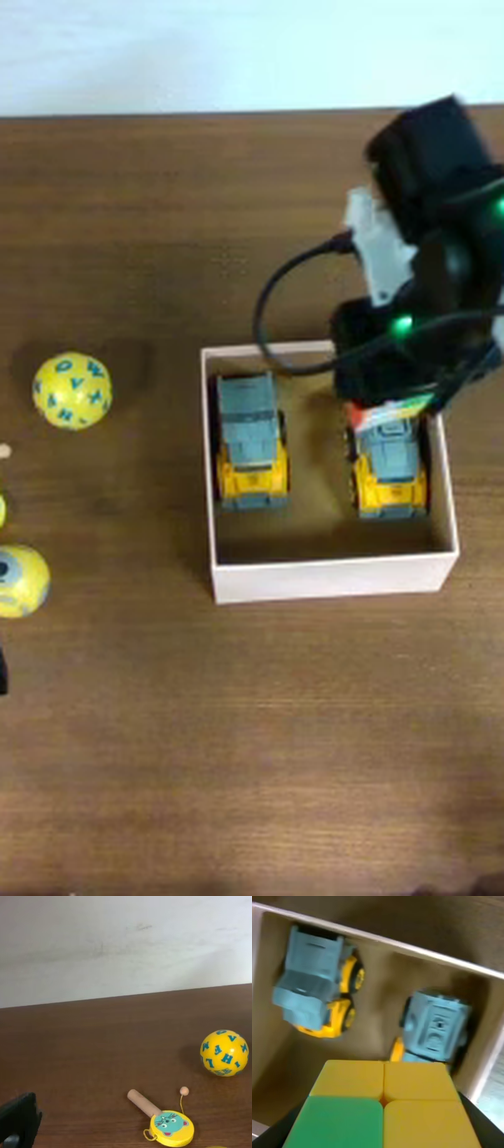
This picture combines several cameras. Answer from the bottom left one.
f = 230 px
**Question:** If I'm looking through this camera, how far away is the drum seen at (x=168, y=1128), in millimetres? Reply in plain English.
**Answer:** The camera is separated from the drum seen at (x=168, y=1128) by 250 millimetres.

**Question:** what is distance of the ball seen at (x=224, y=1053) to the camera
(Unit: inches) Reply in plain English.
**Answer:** Along the camera's viewing axis, the ball seen at (x=224, y=1053) is 11.7 inches out.

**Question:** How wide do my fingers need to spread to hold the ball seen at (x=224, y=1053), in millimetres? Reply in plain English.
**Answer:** The estimated width of the ball seen at (x=224, y=1053) is 64 millimetres.

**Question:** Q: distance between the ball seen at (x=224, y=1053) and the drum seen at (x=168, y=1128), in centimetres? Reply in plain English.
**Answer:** A string stretched from the ball seen at (x=224, y=1053) to the drum seen at (x=168, y=1128) would measure 11.8 centimetres.

